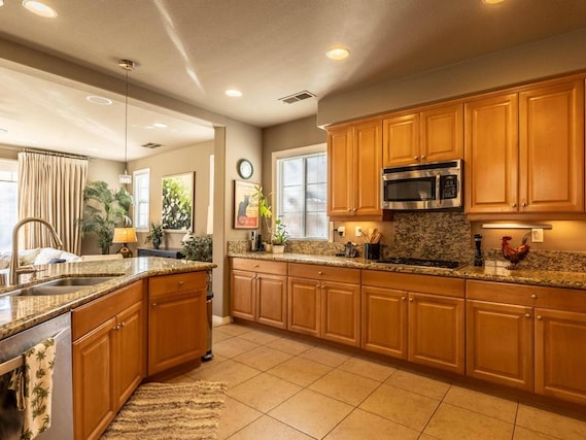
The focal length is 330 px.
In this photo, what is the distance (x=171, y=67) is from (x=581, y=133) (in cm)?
324

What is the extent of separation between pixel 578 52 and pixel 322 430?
3059 mm

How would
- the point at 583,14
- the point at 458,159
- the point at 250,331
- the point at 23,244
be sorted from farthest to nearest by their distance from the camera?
1. the point at 23,244
2. the point at 250,331
3. the point at 458,159
4. the point at 583,14

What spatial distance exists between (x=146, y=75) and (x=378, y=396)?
3348 millimetres

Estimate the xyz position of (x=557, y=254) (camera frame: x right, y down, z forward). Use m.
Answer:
(2.11, 0.27, 2.57)

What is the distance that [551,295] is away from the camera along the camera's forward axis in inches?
84.5

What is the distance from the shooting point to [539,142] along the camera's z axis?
2.43m

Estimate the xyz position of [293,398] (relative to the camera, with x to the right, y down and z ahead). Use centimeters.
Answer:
(0, 129, 241)

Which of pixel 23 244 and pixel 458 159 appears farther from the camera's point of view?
pixel 23 244

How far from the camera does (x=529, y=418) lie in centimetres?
211

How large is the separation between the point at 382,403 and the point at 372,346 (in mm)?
678

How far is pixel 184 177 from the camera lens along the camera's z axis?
6.17m

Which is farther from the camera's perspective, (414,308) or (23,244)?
(23,244)

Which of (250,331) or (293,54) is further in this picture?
(250,331)

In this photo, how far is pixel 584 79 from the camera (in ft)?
7.44

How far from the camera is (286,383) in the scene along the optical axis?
2623mm

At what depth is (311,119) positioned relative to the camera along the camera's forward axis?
4220 mm

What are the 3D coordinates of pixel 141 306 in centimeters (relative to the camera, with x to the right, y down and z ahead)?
(-110, 63, 248)

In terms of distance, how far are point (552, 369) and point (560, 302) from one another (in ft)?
1.49

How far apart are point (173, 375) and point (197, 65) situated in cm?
260

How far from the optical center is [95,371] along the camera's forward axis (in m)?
1.82

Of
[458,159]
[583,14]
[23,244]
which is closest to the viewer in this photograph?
[583,14]

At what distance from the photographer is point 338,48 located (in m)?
2.57
